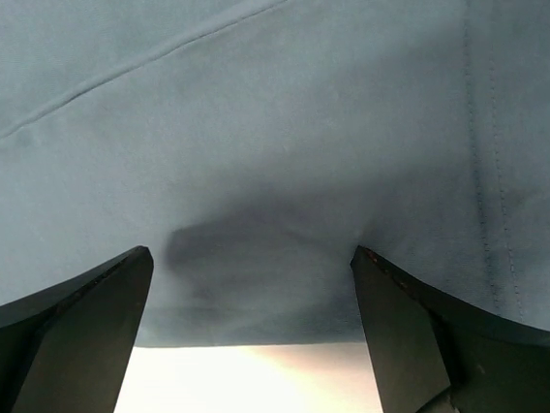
3D dist point (169, 293) to point (393, 390)	113 millimetres
point (369, 319) / point (244, 374) distance	90 millimetres
depth reading for point (385, 32)	118 millimetres
